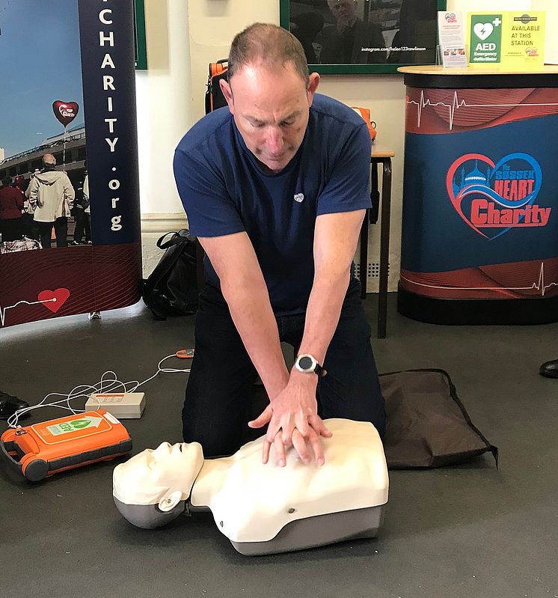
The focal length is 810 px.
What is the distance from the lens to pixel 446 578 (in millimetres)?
1591

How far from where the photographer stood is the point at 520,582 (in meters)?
1.58

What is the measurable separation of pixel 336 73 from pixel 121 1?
0.91 meters

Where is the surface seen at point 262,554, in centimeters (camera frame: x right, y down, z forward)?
(-3, 53, 166)

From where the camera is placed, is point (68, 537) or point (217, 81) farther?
point (217, 81)

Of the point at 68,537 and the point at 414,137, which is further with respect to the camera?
the point at 414,137

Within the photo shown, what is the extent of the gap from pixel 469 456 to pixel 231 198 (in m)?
0.87

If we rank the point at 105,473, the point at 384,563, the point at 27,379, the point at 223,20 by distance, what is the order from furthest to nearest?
the point at 223,20 → the point at 27,379 → the point at 105,473 → the point at 384,563

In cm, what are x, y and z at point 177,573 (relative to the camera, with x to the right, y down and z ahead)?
(-20, 55, 162)

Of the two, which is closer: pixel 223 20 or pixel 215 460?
pixel 215 460

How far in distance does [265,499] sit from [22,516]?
62 cm

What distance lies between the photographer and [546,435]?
7.21ft

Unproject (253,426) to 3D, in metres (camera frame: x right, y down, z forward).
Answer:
(-0.05, 0.26, 1.64)

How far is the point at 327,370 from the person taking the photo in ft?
6.81

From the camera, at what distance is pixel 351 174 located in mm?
1797

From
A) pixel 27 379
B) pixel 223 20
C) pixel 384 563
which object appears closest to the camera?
pixel 384 563

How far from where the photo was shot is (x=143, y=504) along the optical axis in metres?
1.66

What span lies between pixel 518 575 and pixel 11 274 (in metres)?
2.00

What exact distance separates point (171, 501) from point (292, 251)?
0.66m

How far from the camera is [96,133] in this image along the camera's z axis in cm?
288

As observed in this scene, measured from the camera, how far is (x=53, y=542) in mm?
1737

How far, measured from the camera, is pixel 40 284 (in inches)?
115

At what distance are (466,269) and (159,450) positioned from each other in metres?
1.75
